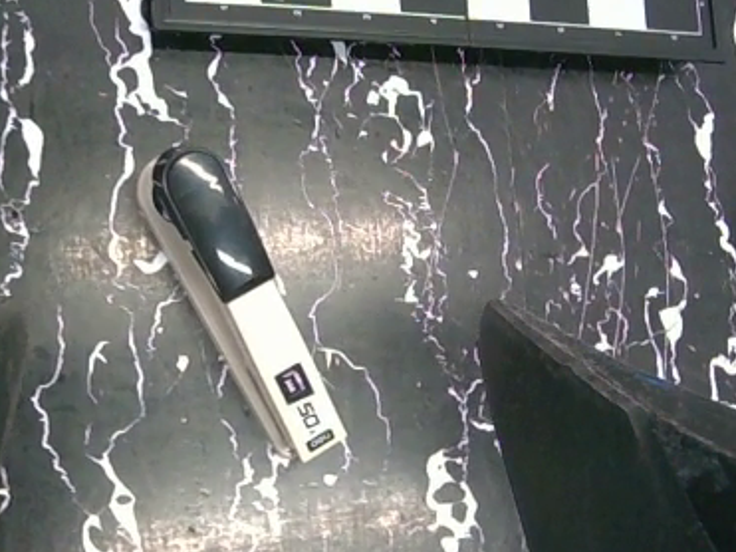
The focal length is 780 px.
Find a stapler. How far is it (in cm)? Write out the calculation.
Location: (193, 209)
Endpoints: (163, 153), (324, 449)
Size in the image = sqrt((324 - 163)^2 + (449 - 153)^2) = 337 px
Real size ≈ 14.5 cm
Distance from the camera = focal length * real size / size in the image = 780 * 14.5 / 337 = 33.6 cm
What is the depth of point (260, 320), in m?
0.324
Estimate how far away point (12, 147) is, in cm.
35.5
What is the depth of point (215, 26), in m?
0.362
